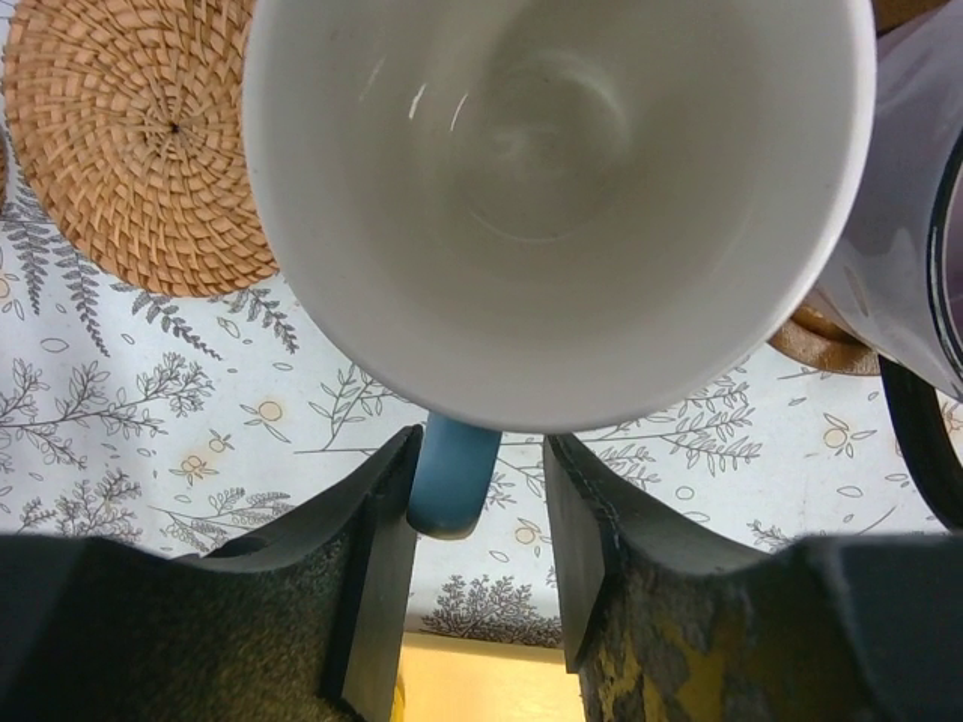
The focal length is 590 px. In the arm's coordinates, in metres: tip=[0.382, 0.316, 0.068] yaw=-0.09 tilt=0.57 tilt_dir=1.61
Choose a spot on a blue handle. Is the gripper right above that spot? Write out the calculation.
Blue handle: at (453, 474)
Spot straight below the gripper: (484, 441)
Error right in the picture ≈ -0.002 m
Error up in the picture ≈ 0.011 m (measured parallel to the ground, though from here the point appears below the landing spot)
Picture right, in the arm's axes = (cos(yaw), sin(yaw)) = (cos(-0.09), sin(-0.09)) = (0.996, -0.090)
Picture up, in the arm's axes = (-sin(yaw), cos(yaw)) = (0.090, 0.996)
Move = error right × picture right + error up × picture up = -0.002 × (0.996, -0.090) + 0.011 × (0.090, 0.996) = (-0.001, 0.011) m
Goal = tip + move = (0.382, 0.316) + (-0.001, 0.011) = (0.381, 0.327) m
Length of the move = √((-0.001)² + 0.011²) = 0.011 m
Lined up (within 0.02 m)? 0.011 < 0.02, so yes
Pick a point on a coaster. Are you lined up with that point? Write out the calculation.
Coaster: at (820, 345)
Spot straight below the gripper: (484, 441)
Error right in the picture ≈ 0.102 m
Error up in the picture ≈ 0.013 m
Picture right, in the arm's axes = (cos(yaw), sin(yaw)) = (cos(-0.09), sin(-0.09)) = (0.996, -0.090)
Picture up, in the arm's axes = (-sin(yaw), cos(yaw)) = (0.090, 0.996)
Move = error right × picture right + error up × picture up = 0.102 × (0.996, -0.090) + 0.013 × (0.090, 0.996) = (0.103, 0.004) m
Goal = tip + move = (0.382, 0.316) + (0.103, 0.004) = (0.485, 0.320) m
Length of the move = √(0.103² + 0.004²) = 0.103 m
Lined up (within 0.02 m)? 0.103 ≥ 0.02, so no
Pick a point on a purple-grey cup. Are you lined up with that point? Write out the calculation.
Purple-grey cup: at (909, 226)
Spot straight below the gripper: (484, 441)
Error right in the picture ≈ 0.075 m
Error up in the picture ≈ 0.055 m
Picture right, in the arm's axes = (cos(yaw), sin(yaw)) = (cos(-0.09), sin(-0.09)) = (0.996, -0.090)
Picture up, in the arm's axes = (-sin(yaw), cos(yaw)) = (0.090, 0.996)
Move = error right × picture right + error up × picture up = 0.075 × (0.996, -0.090) + 0.055 × (0.090, 0.996) = (0.080, 0.048) m
Goal = tip + move = (0.382, 0.316) + (0.080, 0.048) = (0.462, 0.364) m
Length of the move = √(0.080² + 0.048²) = 0.093 m
Lined up (within 0.02 m)? 0.093 ≥ 0.02, so no
